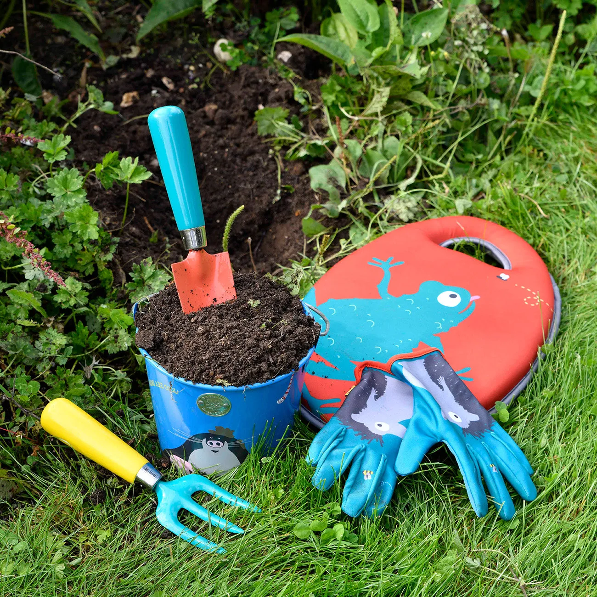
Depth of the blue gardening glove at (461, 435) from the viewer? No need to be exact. 35 inches
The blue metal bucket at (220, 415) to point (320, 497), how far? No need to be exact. 5 inches
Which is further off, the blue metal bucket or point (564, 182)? Point (564, 182)
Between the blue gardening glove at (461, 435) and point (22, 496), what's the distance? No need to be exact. 16 inches
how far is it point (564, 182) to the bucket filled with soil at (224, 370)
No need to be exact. 27 inches
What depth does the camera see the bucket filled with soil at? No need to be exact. 32 inches
